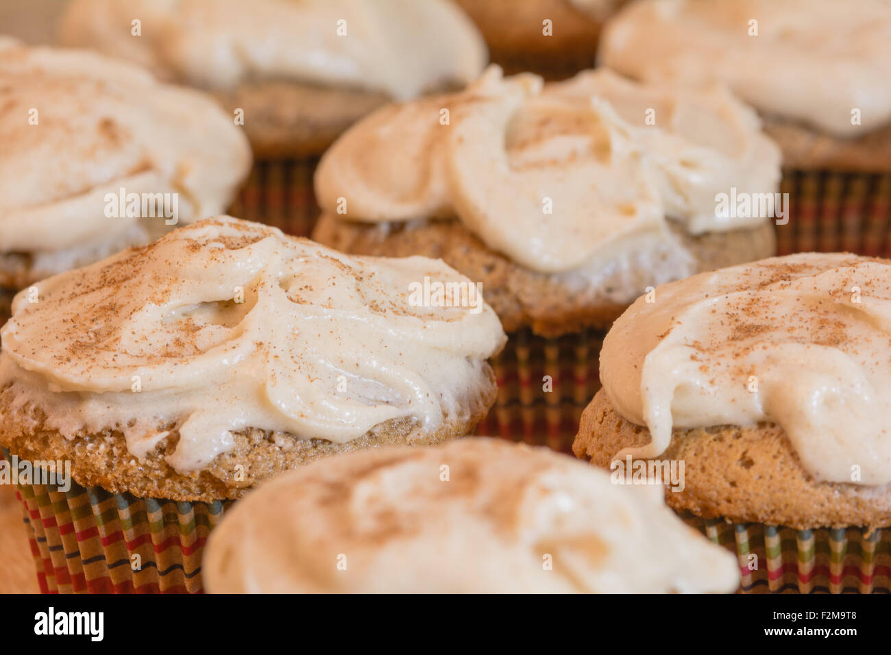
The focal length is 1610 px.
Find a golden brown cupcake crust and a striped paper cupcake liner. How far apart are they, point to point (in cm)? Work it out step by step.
Golden brown cupcake crust: at (519, 281), depth ≈ 27.1 cm
Striped paper cupcake liner: at (543, 388), depth ≈ 28.1 cm
Gap in the image plane ≈ 1.9 cm
Depth gap = 28.1 - 27.1 = 1.0 cm
Straight-line distance = √(gap in the image plane² + depth gap²) = √(1.9² + 1.0²) = 2.1 cm
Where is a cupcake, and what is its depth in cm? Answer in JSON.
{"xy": [458, 527], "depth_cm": 18.4}
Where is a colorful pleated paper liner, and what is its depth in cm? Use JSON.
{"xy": [114, 540], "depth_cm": 24.2}
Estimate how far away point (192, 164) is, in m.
0.303
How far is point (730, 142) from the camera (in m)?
0.299
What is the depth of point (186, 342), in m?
0.232
